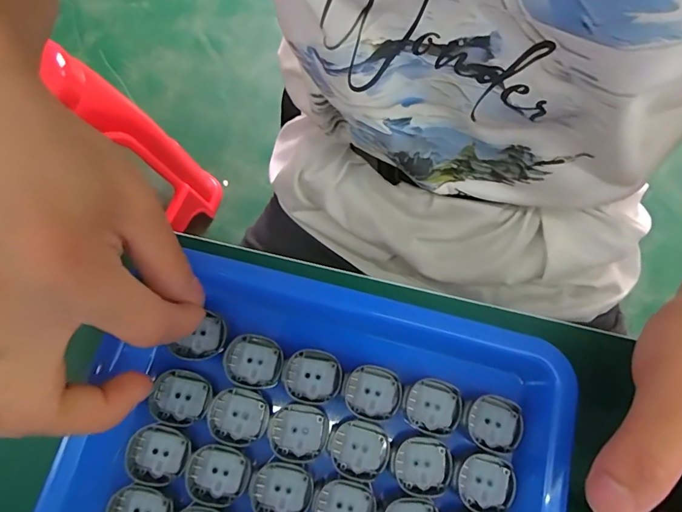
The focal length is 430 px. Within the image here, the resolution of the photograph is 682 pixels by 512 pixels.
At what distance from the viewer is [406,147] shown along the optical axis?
281 mm

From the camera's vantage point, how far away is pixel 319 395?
0.700 ft

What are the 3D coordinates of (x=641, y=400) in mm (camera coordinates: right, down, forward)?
(115, 56, 166)

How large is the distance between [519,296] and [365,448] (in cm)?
20.6

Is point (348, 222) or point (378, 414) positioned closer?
point (378, 414)

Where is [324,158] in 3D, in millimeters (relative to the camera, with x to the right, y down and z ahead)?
(-14, -82, 366)

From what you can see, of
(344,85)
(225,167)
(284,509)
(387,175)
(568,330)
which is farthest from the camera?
(225,167)

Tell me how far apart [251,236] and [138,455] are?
27.0 centimetres

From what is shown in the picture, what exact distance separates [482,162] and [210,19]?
105.5 centimetres

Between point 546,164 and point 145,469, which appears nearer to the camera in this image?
point 145,469

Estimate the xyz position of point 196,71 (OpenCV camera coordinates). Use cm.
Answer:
(-34.6, -44.2, 104.0)

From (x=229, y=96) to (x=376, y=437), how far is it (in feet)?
3.205

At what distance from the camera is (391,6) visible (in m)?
0.216

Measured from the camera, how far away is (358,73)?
24.5 centimetres

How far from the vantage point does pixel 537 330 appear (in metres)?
0.228

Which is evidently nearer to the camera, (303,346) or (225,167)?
(303,346)

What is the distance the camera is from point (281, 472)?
0.203 metres

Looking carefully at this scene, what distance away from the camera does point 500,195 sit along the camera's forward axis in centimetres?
29.8

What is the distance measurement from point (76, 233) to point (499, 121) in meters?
0.218

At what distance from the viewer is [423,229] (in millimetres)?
337

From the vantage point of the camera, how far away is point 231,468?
0.670 feet

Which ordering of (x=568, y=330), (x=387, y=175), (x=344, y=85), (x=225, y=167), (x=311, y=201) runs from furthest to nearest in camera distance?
(x=225, y=167) > (x=311, y=201) > (x=387, y=175) > (x=344, y=85) > (x=568, y=330)
